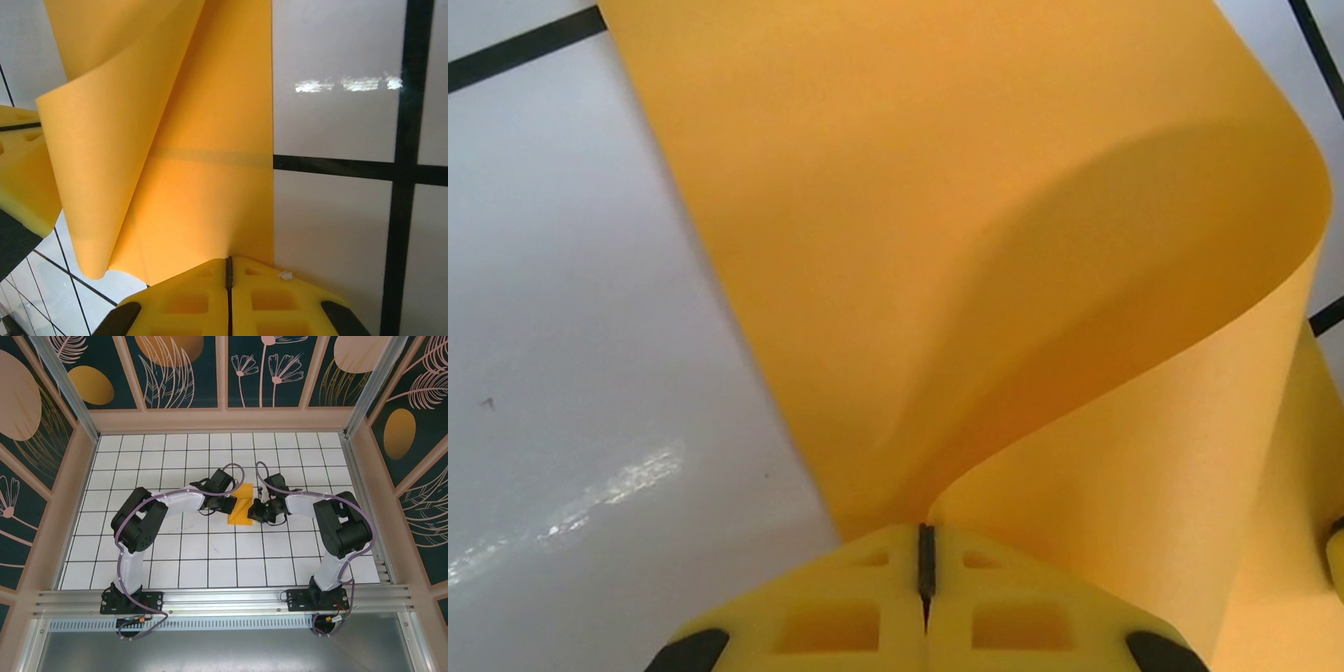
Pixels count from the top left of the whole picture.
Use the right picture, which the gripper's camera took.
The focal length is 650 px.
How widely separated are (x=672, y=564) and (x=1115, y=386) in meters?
0.07

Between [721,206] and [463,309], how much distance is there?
1.50 inches

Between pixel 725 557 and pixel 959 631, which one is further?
pixel 725 557

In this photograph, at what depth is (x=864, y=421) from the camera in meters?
0.10

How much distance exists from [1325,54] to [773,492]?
129 mm

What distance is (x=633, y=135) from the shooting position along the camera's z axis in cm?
9.5

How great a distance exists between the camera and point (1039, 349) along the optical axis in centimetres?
10.4

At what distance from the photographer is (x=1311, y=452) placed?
117 millimetres

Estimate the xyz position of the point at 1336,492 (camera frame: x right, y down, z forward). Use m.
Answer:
(0.084, 0.030, 0.118)

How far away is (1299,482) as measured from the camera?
116 mm

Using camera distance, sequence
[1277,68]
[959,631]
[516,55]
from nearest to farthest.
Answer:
1. [959,631]
2. [516,55]
3. [1277,68]

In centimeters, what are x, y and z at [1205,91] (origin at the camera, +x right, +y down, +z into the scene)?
(5.4, -4.3, 11.0)

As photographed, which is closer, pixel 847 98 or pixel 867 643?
pixel 867 643

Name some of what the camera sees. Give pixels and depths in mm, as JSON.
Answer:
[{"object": "paper", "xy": [938, 226], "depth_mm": 102}]

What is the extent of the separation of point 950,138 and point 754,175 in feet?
0.10

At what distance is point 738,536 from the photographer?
0.320 feet

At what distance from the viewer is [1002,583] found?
0.07m

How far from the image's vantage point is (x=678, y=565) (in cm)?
9.6
